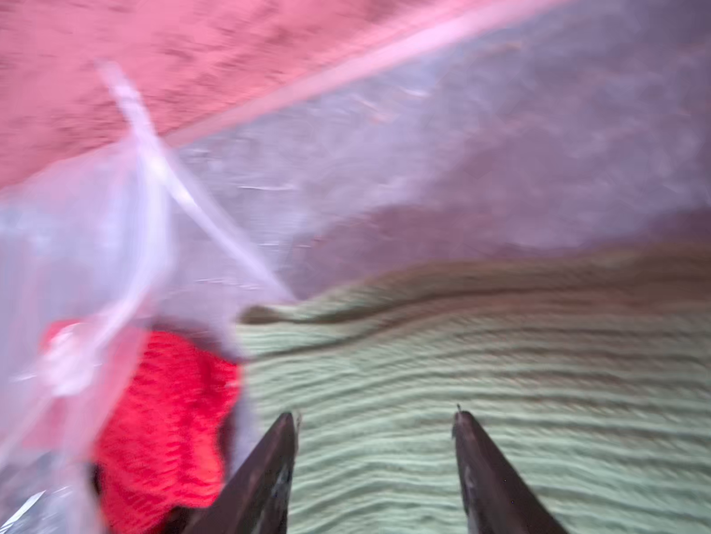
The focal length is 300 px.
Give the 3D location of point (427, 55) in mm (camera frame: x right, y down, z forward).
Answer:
(45, -123, 183)

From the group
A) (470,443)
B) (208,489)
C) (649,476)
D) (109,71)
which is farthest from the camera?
(109,71)

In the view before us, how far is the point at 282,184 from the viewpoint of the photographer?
22.5cm

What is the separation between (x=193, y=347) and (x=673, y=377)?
0.969 ft

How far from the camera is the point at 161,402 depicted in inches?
9.06

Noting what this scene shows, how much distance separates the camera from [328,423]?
182mm

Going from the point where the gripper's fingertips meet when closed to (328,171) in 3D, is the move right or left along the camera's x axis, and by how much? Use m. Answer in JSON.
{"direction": "left", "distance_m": 0.025}

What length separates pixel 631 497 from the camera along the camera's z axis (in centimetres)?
11.6

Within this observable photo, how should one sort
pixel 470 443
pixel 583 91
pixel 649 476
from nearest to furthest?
pixel 470 443
pixel 649 476
pixel 583 91

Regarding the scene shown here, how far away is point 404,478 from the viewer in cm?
16.2

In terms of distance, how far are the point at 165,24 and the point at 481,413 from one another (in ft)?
0.950

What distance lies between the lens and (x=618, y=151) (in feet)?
0.434

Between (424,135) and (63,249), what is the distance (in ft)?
1.449

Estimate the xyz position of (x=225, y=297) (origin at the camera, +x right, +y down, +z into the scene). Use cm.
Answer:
(-10.2, 2.2, 24.4)

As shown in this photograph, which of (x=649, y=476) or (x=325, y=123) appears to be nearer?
(x=649, y=476)

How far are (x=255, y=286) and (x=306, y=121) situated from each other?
0.120m

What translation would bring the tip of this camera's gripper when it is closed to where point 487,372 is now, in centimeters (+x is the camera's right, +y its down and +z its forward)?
(5.9, -0.1, 4.9)

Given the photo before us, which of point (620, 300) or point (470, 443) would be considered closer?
point (470, 443)

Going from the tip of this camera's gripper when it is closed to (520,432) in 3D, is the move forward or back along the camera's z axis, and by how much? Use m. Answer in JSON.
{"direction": "forward", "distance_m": 0.038}

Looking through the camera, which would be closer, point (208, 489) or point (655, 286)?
point (655, 286)

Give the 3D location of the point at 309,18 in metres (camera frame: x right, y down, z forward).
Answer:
(-0.029, -0.152, 0.196)

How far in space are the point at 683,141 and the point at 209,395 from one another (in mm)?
308

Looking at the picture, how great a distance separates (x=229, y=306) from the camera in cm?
24.0

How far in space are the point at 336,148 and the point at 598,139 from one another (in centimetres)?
14.9

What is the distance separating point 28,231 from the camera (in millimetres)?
431

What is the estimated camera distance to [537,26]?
0.154 meters

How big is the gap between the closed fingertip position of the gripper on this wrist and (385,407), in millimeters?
76
